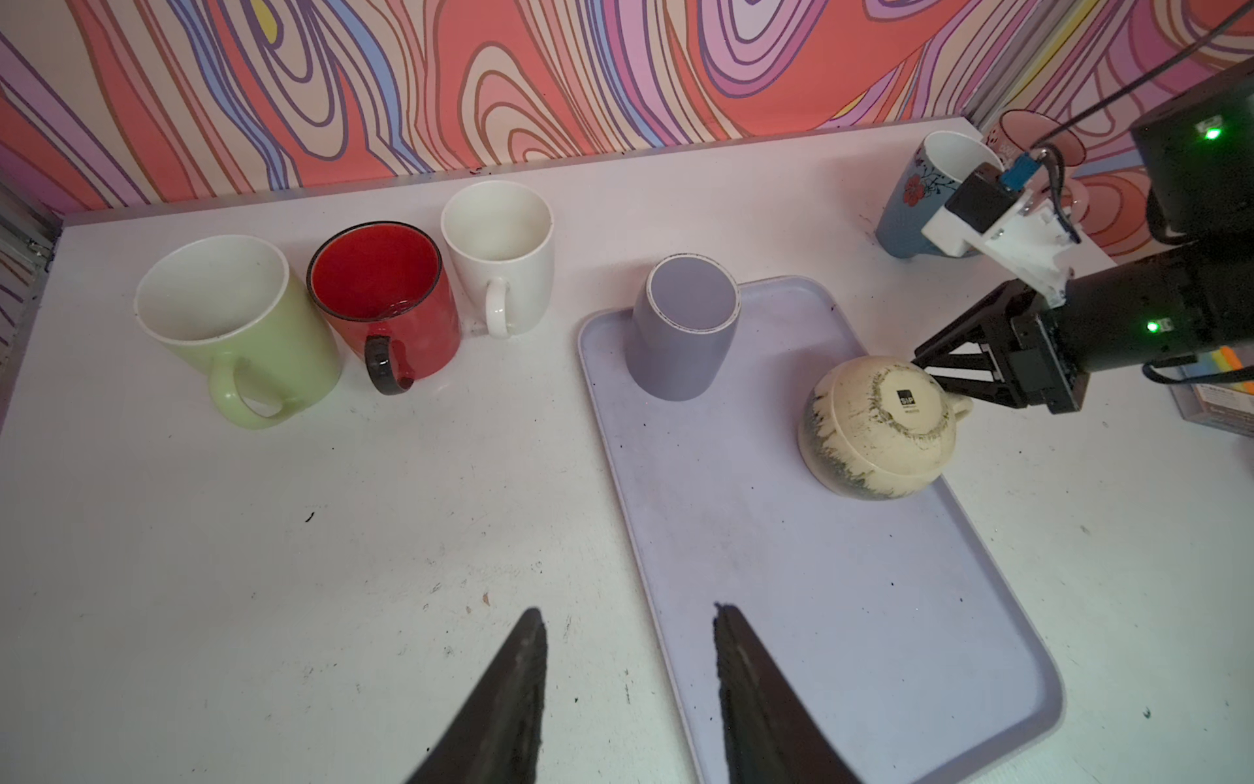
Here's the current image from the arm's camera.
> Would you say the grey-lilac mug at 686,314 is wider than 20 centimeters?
no
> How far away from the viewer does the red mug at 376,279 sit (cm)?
Estimated at 36.1 centimeters.
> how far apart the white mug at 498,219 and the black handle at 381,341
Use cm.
Straight line: 13.5 centimeters.
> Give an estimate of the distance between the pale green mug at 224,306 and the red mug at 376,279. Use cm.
I'd say 9.8 centimeters.
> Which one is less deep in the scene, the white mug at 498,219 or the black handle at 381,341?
The black handle is closer to the camera.
